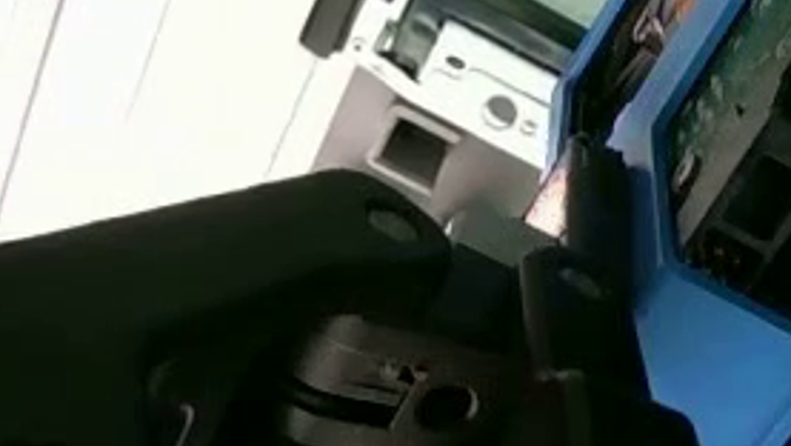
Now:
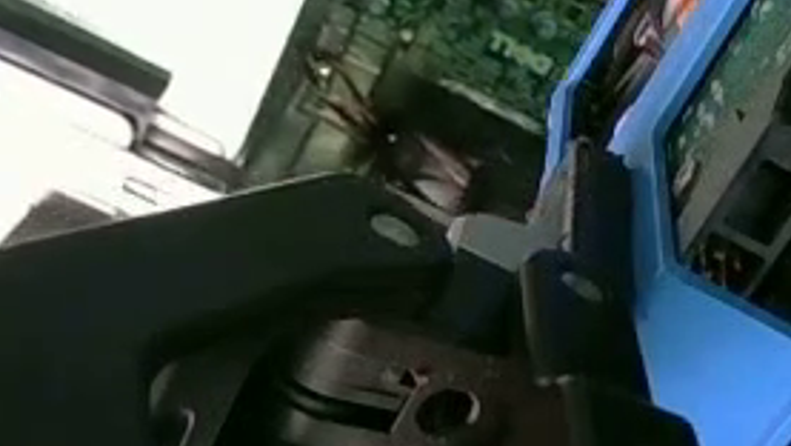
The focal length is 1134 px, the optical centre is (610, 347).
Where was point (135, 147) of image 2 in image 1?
hidden
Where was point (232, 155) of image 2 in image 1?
hidden
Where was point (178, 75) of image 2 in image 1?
hidden
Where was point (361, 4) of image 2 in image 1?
out of view
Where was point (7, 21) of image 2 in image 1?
out of view
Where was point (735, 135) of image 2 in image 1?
moved
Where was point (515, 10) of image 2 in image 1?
out of view
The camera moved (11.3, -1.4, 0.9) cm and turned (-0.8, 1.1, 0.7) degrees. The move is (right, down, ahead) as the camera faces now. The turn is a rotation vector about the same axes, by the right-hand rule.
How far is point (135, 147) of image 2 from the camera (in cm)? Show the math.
Match in image 1: hidden, so can't triangulate
Depth by eye: about 30.5 cm
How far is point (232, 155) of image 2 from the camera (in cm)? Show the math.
Match in image 1: hidden, so can't triangulate
Depth by eye: about 31.8 cm
